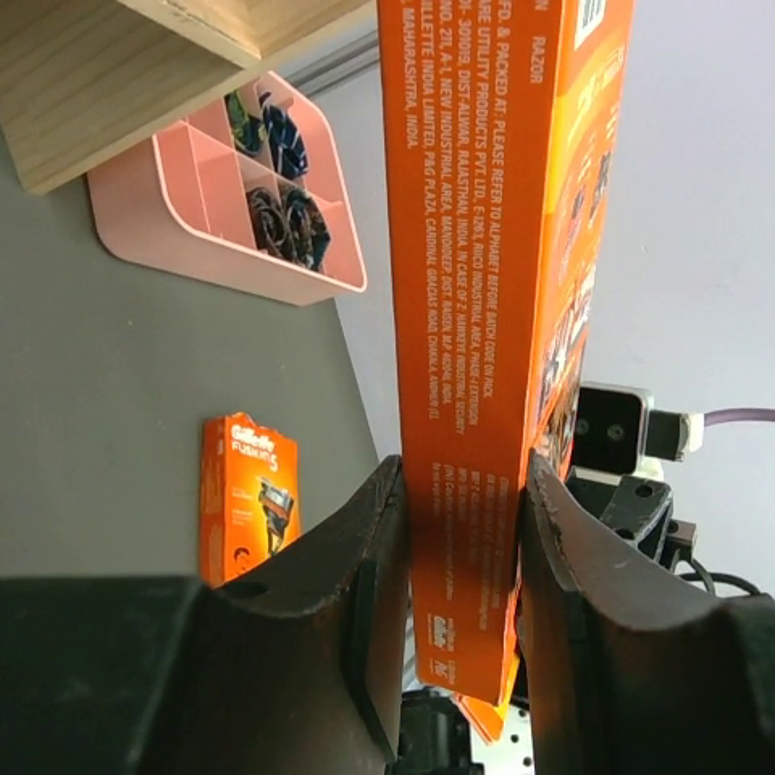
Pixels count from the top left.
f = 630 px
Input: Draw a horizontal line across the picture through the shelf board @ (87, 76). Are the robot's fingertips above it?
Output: No
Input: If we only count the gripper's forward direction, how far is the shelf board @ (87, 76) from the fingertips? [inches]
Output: 13.5 inches
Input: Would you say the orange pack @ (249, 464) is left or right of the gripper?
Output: Left
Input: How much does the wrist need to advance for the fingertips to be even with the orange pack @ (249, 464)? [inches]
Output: 8.8 inches
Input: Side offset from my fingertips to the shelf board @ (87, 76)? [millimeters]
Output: Left by 253 millimeters
